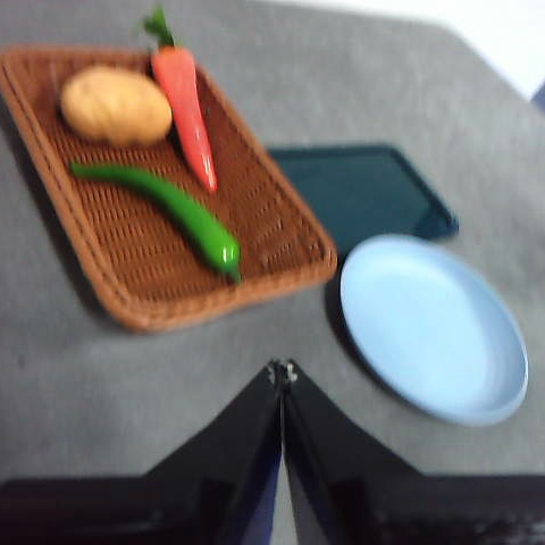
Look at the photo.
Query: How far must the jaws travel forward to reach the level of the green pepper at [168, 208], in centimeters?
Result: 30.1 centimeters
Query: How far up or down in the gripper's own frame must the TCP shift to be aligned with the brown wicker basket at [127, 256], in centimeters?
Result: 5.7 centimeters down
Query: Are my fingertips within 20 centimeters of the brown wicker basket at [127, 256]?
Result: no
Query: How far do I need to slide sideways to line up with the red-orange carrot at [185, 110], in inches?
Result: 3.5 inches to the left
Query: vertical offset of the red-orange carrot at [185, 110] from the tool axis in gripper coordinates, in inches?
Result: 1.8 inches up
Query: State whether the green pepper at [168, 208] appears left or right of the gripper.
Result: left
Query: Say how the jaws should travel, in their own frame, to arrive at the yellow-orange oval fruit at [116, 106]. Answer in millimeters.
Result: 138 millimeters to the left, 51 millimeters up, 338 millimeters forward
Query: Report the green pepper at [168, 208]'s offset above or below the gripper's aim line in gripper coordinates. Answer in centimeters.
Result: 2.7 centimeters down
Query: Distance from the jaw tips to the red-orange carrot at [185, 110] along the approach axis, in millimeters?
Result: 381 millimeters
